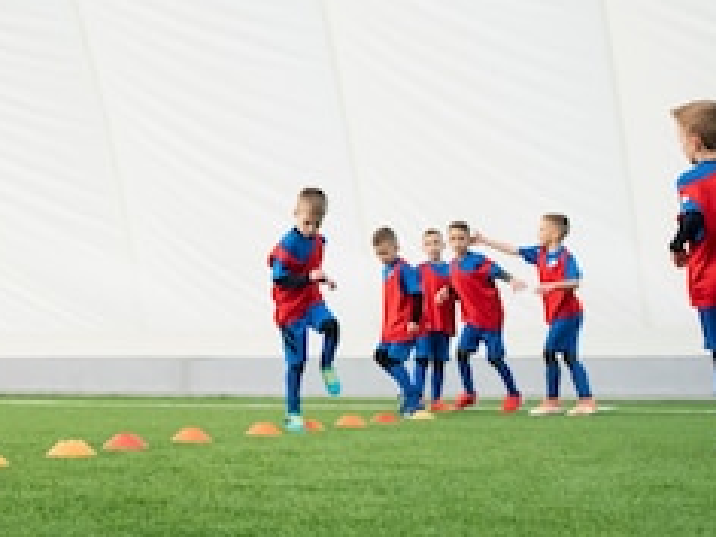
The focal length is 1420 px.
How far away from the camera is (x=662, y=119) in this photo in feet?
53.1

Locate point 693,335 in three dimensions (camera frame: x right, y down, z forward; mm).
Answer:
(3850, 780, 17404)

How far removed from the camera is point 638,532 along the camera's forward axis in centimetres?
411

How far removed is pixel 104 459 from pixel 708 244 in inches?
128

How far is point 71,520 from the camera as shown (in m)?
4.25

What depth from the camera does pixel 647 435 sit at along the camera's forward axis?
9.18 meters

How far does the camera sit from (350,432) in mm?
9491

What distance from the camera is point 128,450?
24.6 feet

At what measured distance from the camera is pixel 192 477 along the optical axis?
228 inches

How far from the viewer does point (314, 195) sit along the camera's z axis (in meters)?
10.0

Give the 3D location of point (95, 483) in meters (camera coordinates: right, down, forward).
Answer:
(-1.02, 0.85, 5.47)

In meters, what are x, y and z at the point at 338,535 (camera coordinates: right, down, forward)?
(-0.06, 0.74, 3.97)

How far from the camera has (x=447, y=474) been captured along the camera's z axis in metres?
6.03
